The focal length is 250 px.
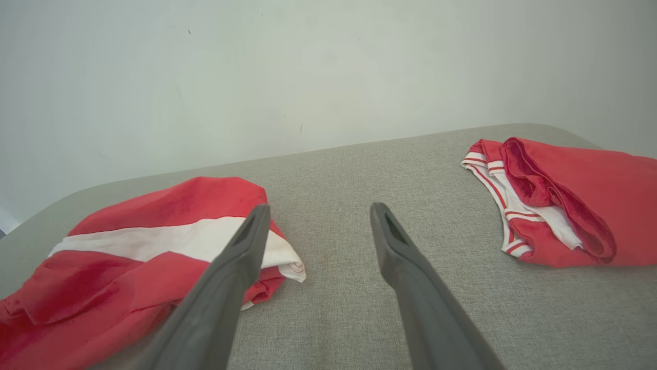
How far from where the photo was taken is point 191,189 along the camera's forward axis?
257mm

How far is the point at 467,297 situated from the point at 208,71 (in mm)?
647

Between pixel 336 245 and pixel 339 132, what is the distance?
0.431 meters

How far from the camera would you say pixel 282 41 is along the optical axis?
1.706 ft

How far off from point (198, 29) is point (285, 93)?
218 mm

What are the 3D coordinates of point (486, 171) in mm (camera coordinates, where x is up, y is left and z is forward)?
(38, -186, 297)

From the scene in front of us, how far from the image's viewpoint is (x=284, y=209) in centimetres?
30.9

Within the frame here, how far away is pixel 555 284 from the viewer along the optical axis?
0.183 m

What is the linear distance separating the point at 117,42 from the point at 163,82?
11.9cm

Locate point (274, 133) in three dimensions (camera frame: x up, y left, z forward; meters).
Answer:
(0.176, 0.143, 0.630)

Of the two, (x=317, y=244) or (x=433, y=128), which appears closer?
(x=317, y=244)

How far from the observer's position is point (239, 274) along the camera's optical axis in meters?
0.080

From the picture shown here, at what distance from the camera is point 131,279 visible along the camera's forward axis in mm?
206

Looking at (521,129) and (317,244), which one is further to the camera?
(521,129)

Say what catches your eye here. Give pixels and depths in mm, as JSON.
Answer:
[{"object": "garment", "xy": [170, 205], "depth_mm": 256}]

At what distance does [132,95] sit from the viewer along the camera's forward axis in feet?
1.945

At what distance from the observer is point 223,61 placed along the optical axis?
54.5cm

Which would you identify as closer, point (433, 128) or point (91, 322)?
point (91, 322)
